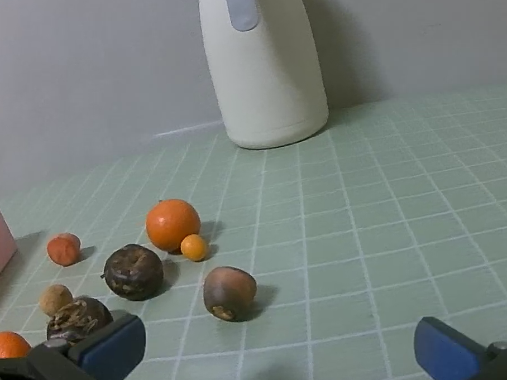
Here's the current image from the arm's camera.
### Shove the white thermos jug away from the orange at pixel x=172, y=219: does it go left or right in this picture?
Right.

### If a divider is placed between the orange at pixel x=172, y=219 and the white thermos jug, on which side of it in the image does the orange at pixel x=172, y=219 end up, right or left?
Left.

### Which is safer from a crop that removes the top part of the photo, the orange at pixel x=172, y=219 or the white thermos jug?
The orange.

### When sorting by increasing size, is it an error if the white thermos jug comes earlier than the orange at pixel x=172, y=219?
Yes.

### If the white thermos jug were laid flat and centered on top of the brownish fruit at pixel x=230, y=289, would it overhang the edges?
Yes.

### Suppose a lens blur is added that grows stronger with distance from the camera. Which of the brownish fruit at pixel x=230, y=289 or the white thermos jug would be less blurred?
The brownish fruit.

